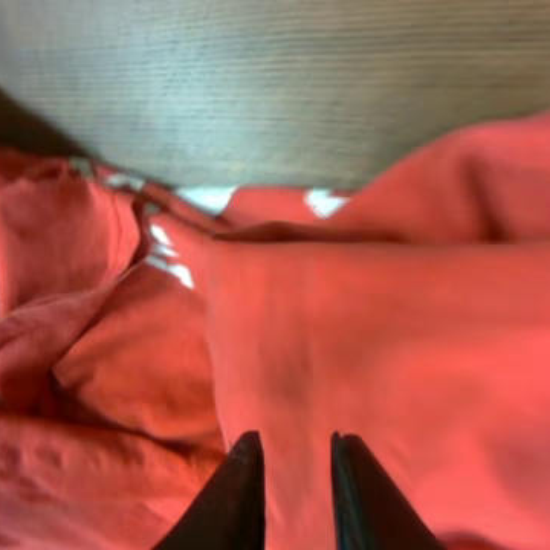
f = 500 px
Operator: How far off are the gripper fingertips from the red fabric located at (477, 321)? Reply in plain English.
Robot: Measured at the fingertips, my distance to the red fabric located at (477, 321) is 77 millimetres.
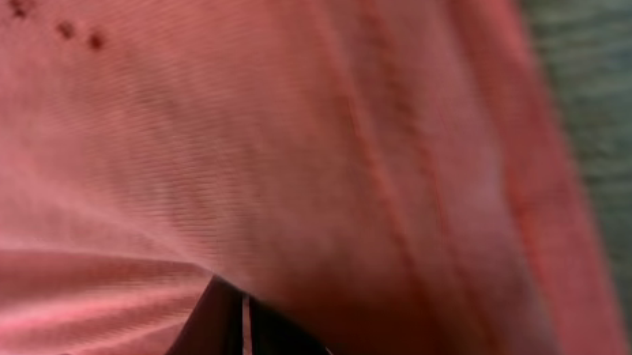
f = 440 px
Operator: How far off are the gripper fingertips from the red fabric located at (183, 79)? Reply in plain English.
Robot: Measured at the fingertips, my distance to the red fabric located at (183, 79) is 46 millimetres.
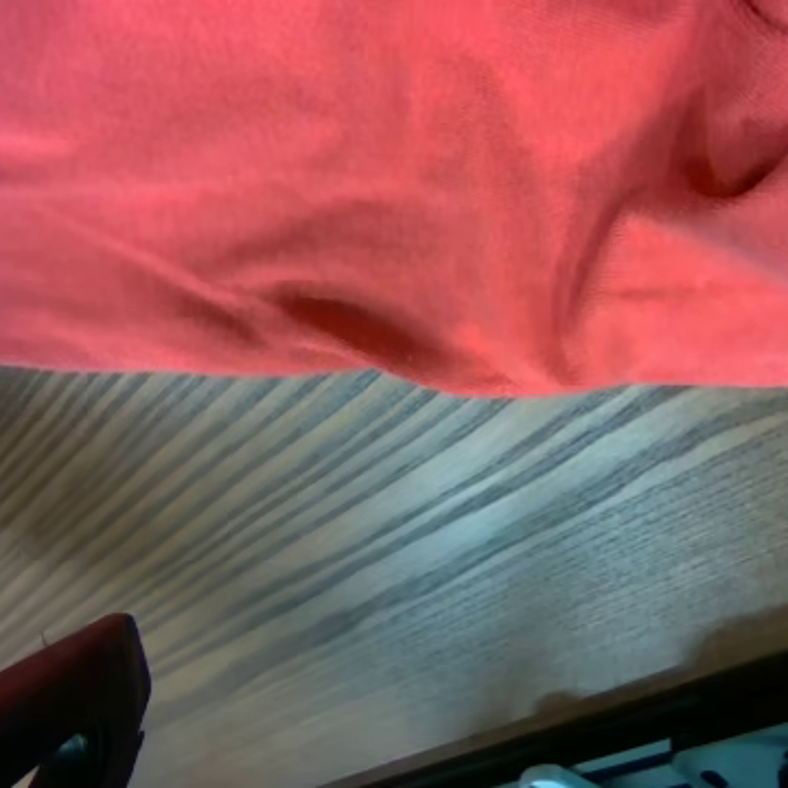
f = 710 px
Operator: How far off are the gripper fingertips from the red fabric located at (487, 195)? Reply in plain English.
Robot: Measured at the fingertips, my distance to the red fabric located at (487, 195) is 107 millimetres.
